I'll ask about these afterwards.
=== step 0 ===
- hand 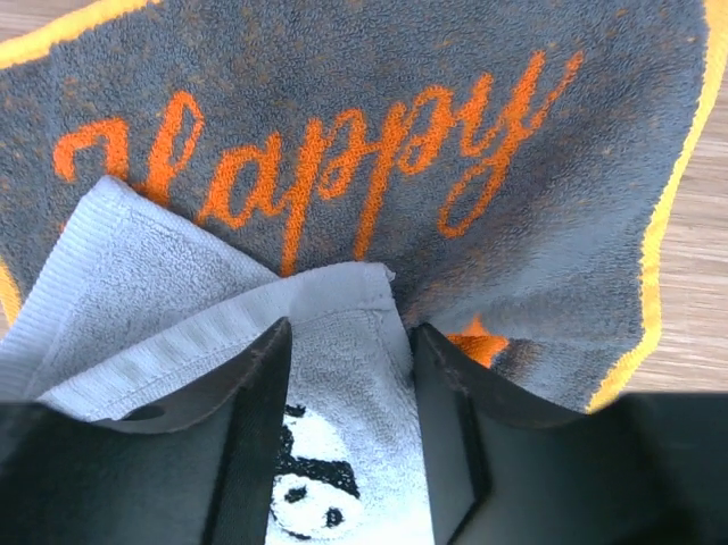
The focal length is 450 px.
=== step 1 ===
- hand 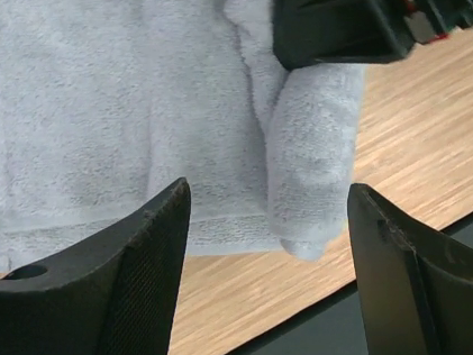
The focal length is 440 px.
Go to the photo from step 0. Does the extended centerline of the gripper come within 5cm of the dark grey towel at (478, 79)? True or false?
False.
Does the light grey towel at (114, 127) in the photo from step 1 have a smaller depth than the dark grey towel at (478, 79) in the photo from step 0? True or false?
False.
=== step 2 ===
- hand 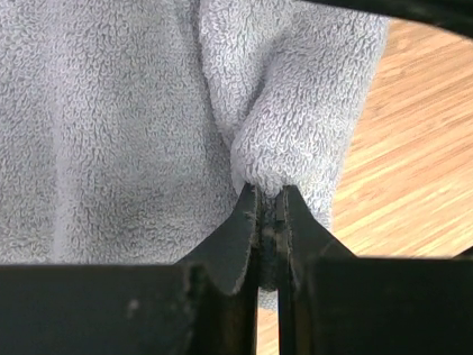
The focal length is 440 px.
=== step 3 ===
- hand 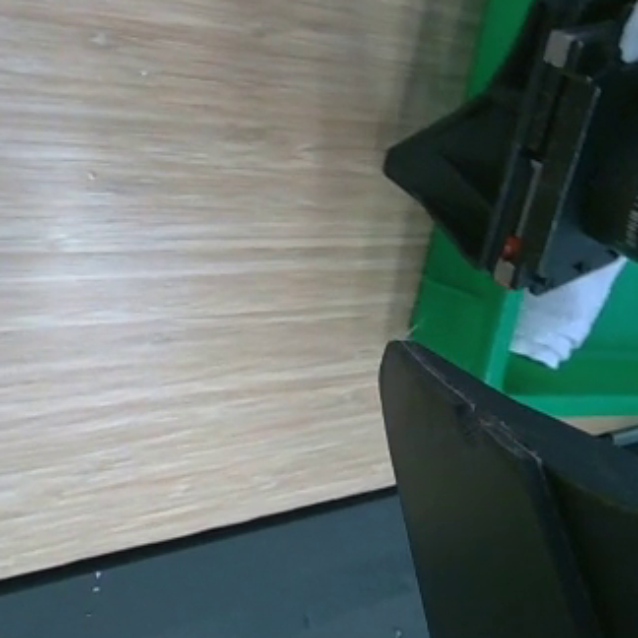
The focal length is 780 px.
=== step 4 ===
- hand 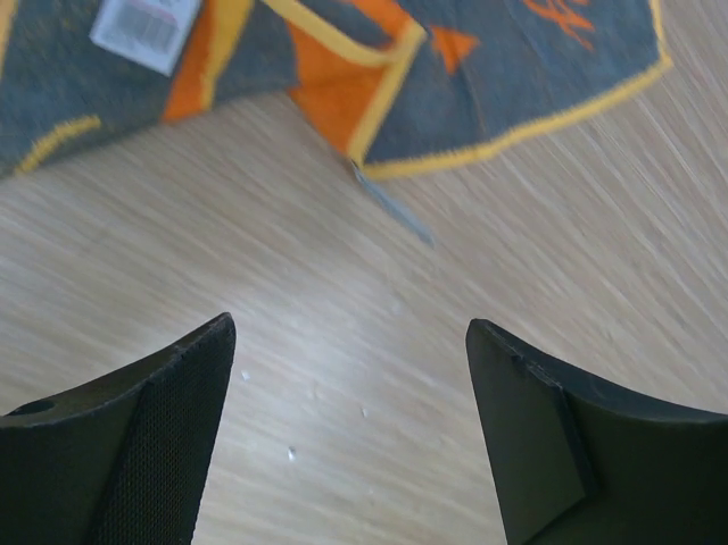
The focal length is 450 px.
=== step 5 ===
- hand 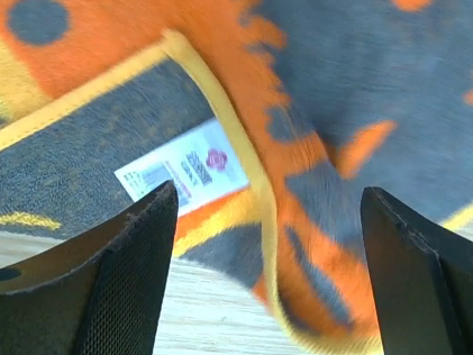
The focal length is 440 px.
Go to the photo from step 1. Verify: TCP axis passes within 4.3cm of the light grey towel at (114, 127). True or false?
False.
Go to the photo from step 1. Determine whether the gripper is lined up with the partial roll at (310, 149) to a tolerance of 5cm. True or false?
True.
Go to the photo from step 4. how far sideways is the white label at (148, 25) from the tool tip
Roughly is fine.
8cm left.
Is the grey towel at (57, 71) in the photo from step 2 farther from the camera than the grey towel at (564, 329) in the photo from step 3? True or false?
False.
